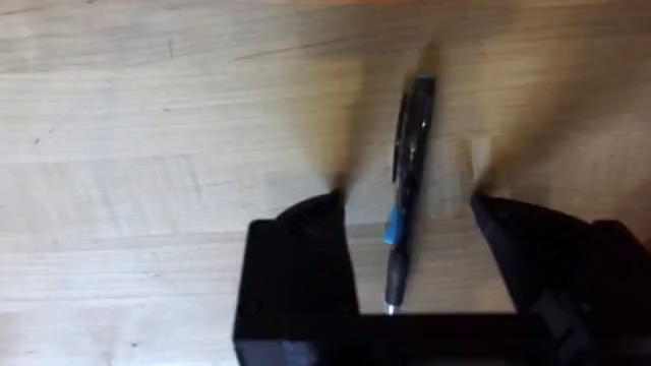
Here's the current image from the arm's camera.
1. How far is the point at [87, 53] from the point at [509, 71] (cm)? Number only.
21
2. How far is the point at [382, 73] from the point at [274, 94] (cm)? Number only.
6
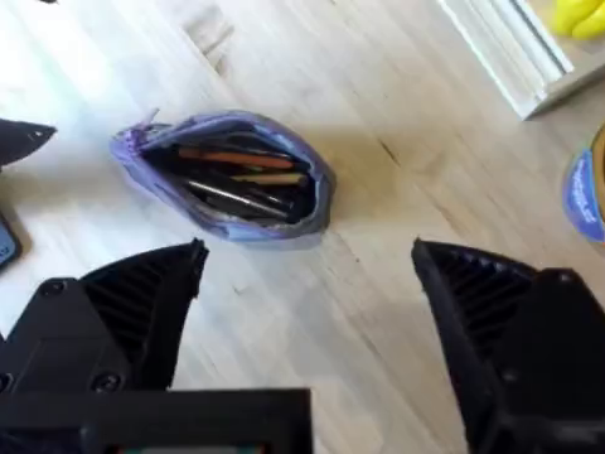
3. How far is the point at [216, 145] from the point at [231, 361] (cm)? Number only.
22
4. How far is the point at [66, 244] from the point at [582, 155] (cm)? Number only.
52
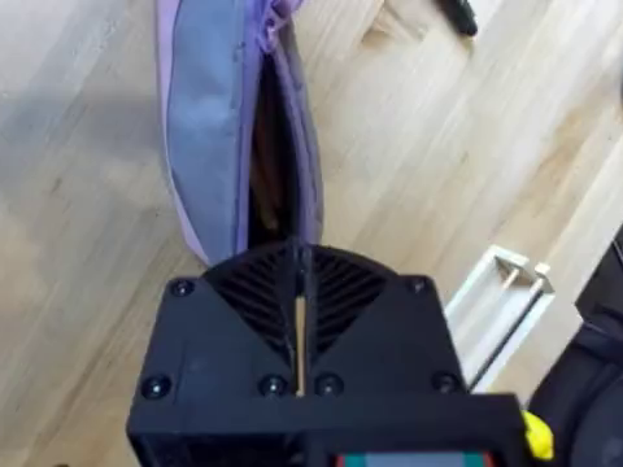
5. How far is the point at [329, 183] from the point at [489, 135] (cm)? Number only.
17
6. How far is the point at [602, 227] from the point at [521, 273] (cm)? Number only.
18
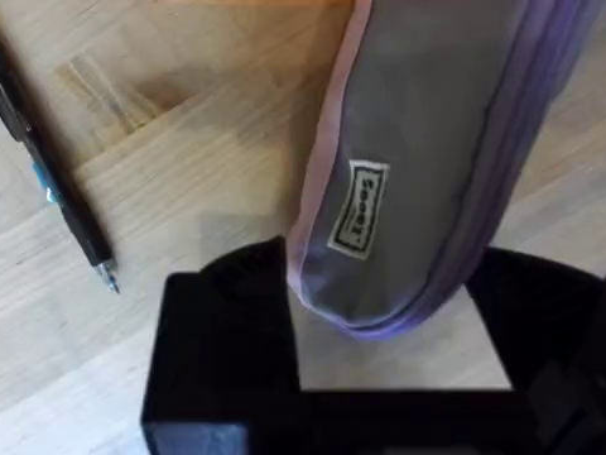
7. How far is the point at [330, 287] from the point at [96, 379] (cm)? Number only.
15
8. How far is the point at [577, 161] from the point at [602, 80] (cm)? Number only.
4
